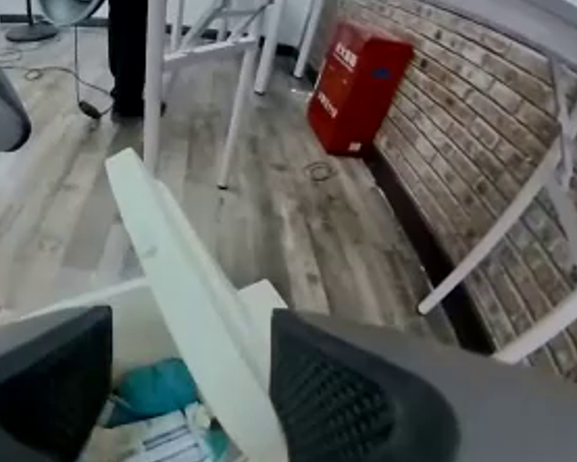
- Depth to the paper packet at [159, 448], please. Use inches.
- 16.8 inches from the camera.
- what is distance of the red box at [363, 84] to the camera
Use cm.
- Roughly 117.9 centimetres from the viewpoint.
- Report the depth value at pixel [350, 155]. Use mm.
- I'd say 1422 millimetres.
